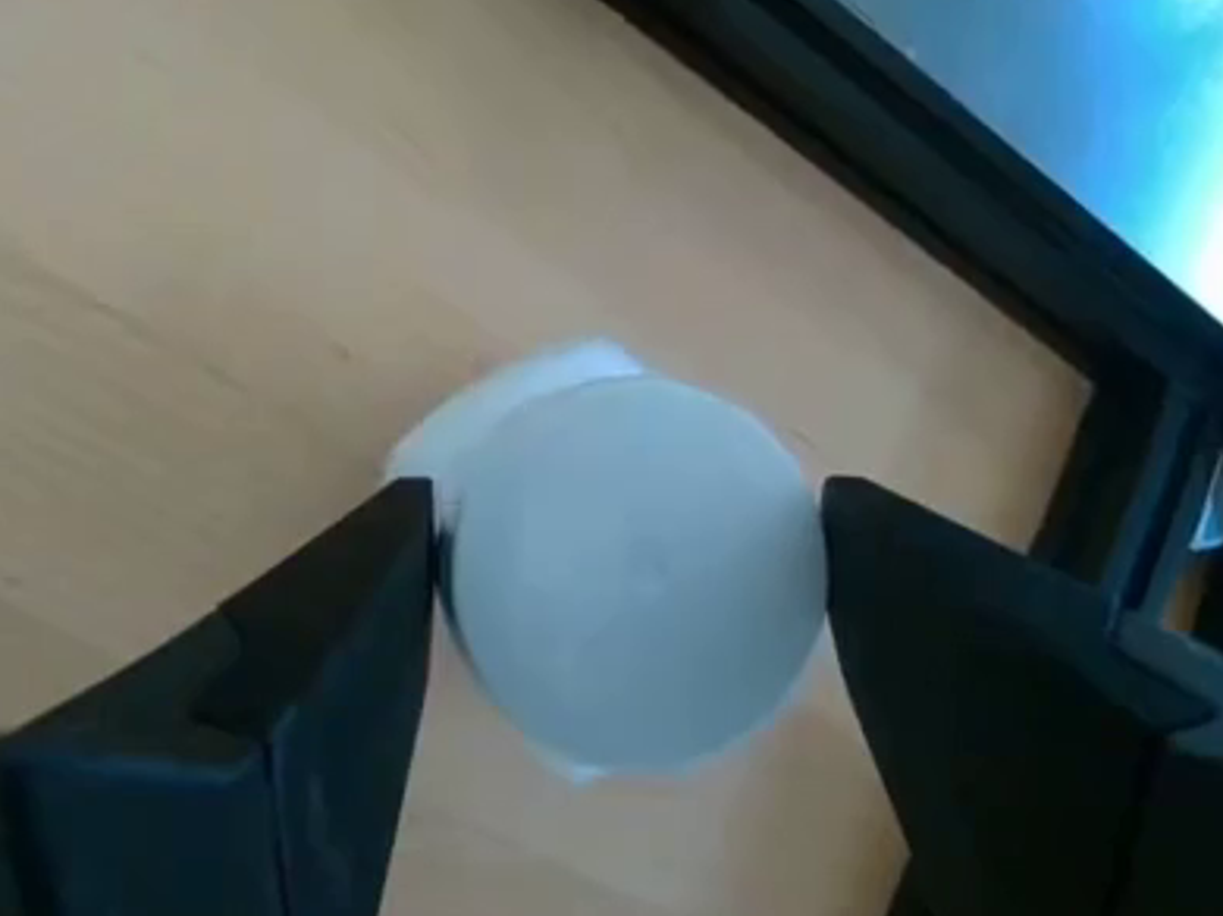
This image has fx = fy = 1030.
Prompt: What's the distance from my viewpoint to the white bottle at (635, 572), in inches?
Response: around 3.9 in

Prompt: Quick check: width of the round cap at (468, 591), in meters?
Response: around 0.037 m

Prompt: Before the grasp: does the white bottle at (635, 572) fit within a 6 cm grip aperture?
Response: yes

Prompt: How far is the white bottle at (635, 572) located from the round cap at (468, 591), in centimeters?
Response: around 1.6 cm

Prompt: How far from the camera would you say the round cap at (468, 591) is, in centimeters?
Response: around 9.6 cm

